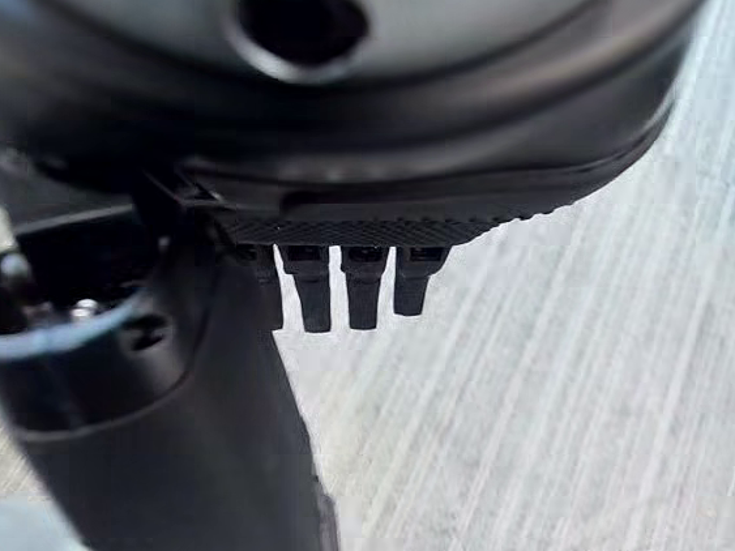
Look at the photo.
what depth is pixel column 225, row 377 at
In metres, please. Reply in plain English.
Answer: The depth is 0.06 m.
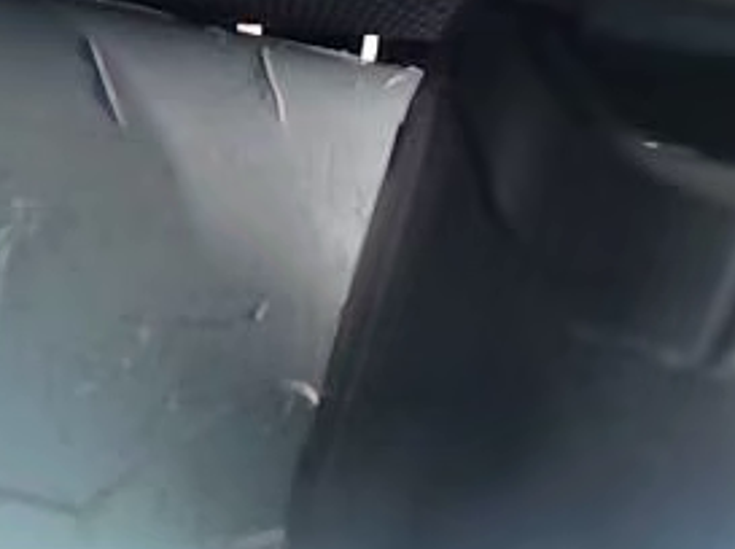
what depth is pixel column 205, row 388 at
In metres, please. Reply in plain English.
Answer: The depth is 0.08 m.
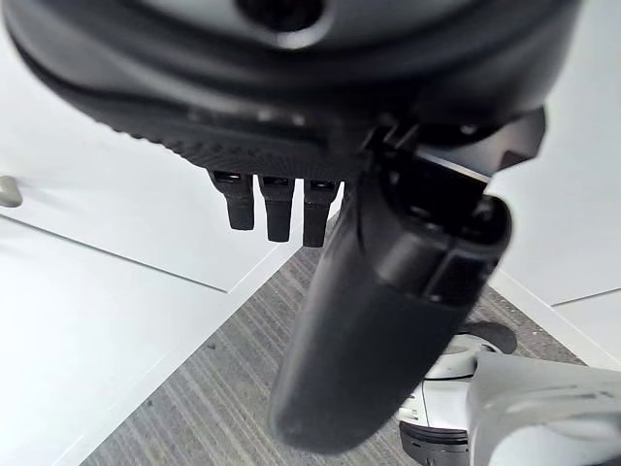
what depth is pixel column 569, row 214 at
In metres, please. Reply in plain English.
Answer: The depth is 0.33 m.
